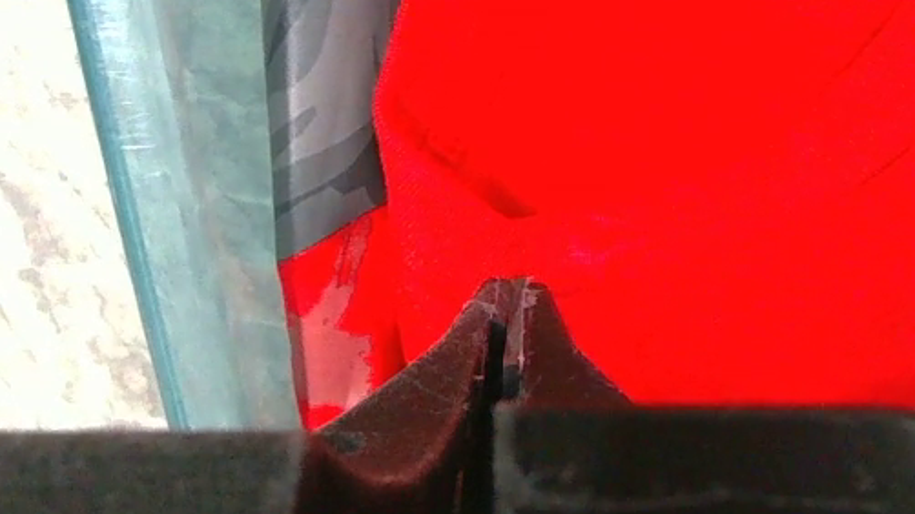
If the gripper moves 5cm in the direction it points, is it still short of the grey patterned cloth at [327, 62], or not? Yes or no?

No

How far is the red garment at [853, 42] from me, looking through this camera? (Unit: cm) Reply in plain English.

As far as I can tell, the red garment at [853, 42] is 14.5cm from the camera.

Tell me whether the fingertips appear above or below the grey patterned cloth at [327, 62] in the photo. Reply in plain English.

The fingertips appear below the grey patterned cloth at [327, 62] in the photo.

